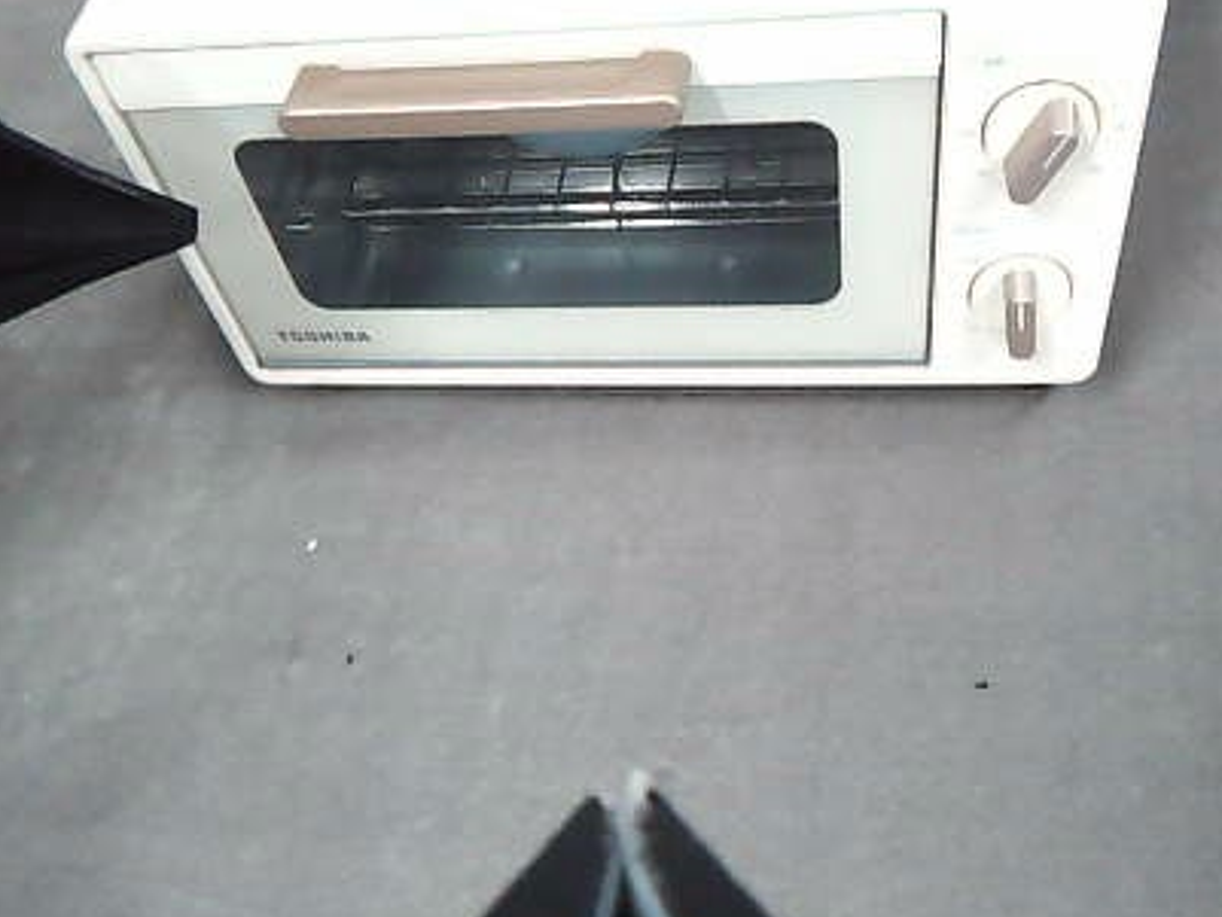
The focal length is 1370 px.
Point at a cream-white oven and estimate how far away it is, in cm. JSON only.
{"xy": [781, 123], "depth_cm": 46.8}
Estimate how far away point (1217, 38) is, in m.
0.705
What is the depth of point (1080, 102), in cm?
43.9
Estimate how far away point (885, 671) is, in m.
0.525
